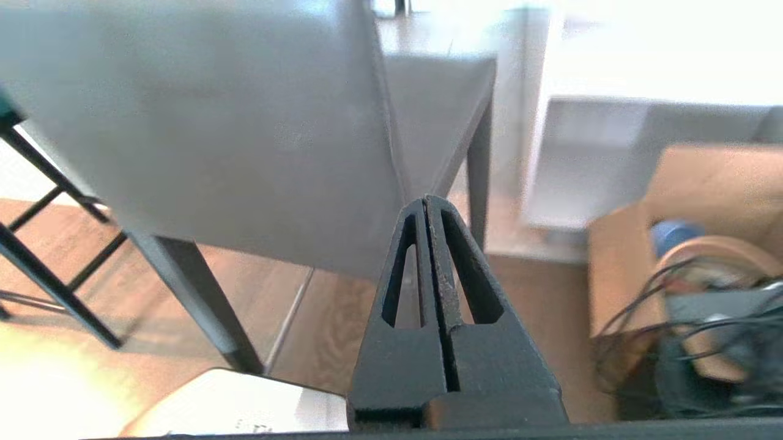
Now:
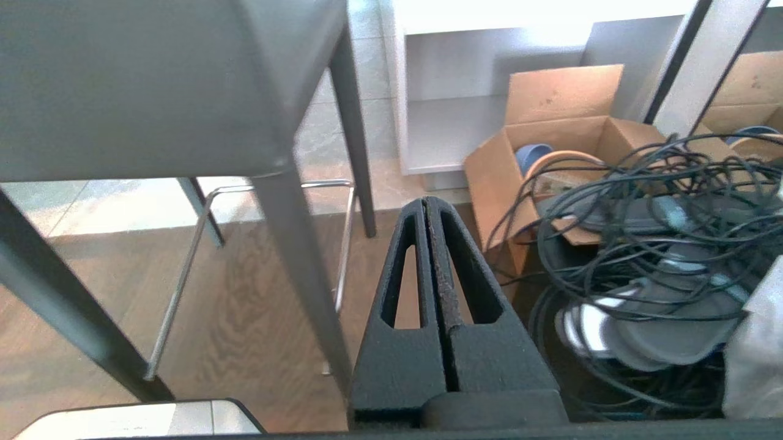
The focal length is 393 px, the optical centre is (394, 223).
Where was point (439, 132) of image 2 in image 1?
[567, 183]
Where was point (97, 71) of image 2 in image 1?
[271, 200]
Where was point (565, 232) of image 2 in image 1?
[697, 359]
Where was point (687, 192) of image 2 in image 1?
out of view
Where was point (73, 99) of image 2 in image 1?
[250, 213]
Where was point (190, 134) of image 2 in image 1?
[333, 251]
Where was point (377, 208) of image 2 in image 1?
[486, 248]
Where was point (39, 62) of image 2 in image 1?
[232, 188]
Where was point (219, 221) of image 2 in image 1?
hidden
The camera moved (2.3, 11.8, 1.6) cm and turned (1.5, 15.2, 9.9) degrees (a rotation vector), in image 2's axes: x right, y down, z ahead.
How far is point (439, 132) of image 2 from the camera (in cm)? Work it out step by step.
In image 1: (567, 183)
Lens distortion: small
Without the rotation = (567, 183) rotated by (-1.5, -15.2, -9.9) degrees = (446, 178)
Parallax in y = 178 - 132 = 46 px
Pixels from centre = 178 - 223 = -45 px
Depth = (focal length * move down - pixels from centre * move ahead) / parallax = (393 * 11.8 - (-45) * 1.6) / 46 = (4637.4 - (-72)) / 46 = 4709.4 / 46 = 102.4 cm
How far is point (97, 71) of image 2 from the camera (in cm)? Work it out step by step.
In image 1: (271, 200)
Lens distortion: small
Without the rotation = (271, 200) rotated by (-1.5, -15.2, -9.9) degrees = (142, 242)
Parallax in y = 242 - 71 = 171 px
Pixels from centre = 242 - 223 = 19 px
Depth = (focal length * move down - pixels from centre * move ahead) / parallax = (393 * 11.8 - 19 * 1.6) / 171 = (4637.4 - 30.4) / 171 = 4607 / 171 = 26.9 cm
